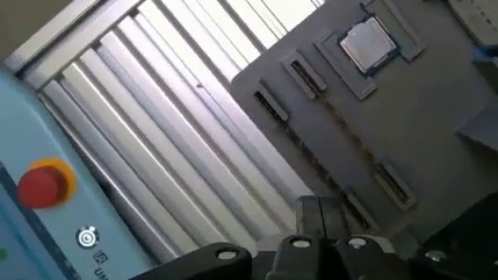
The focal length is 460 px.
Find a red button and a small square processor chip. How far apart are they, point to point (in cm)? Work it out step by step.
Red button: at (44, 183), depth ≈ 31.6 cm
Small square processor chip: at (363, 42), depth ≈ 34.5 cm
Difference in the image plane ≈ 24.7 cm
Depth difference = 34.5 − 31.6 = 2.9 cm
Straight-line distance = √(difference in the image plane² + depth difference²) = √(24.7² + 2.9²) = 24.9 cm
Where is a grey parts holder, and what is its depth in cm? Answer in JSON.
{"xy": [424, 103], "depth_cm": 35.9}
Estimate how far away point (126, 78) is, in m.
0.366
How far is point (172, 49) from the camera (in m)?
0.364
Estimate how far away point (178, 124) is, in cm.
36.8
